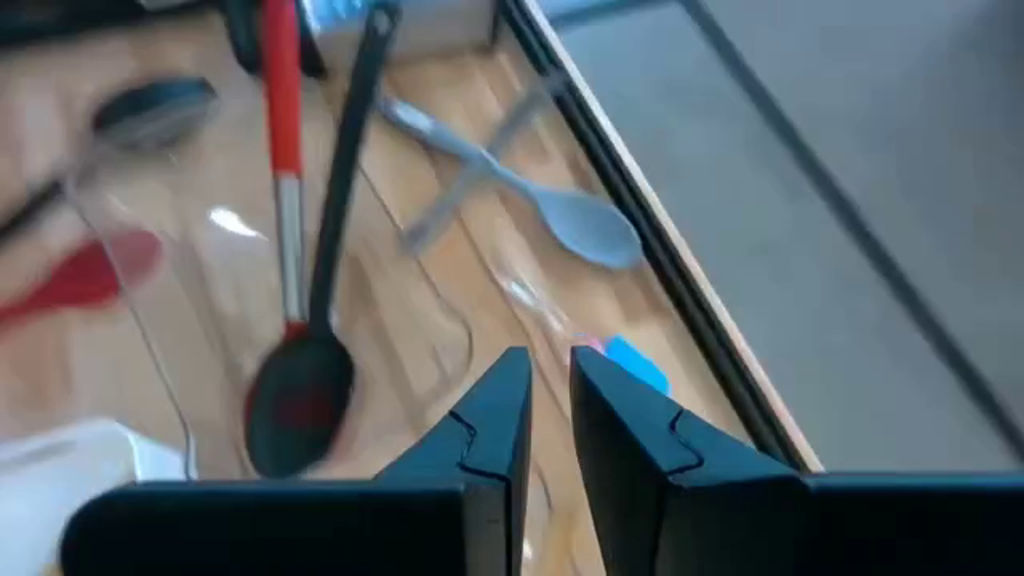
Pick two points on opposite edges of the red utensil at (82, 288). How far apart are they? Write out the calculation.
Physical span ≈ 4.6 cm
Edges: (61, 261), (97, 307)
Apparent span = sqrt((97 - 61)^2 + (307 - 261)^2) = 58 px
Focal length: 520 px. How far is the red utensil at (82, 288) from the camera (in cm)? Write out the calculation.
Depth = focal length * physical span / apparent span = 520 * 4.6 / 58 = 41.2 cm
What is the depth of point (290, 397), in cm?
35.1
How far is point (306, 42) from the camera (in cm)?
44.9
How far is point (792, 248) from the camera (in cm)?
148.3
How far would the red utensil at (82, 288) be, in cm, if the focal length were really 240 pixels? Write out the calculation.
Depth = focal length * physical span / apparent span = 240 * 4.6 / 58 = 19.0 cm
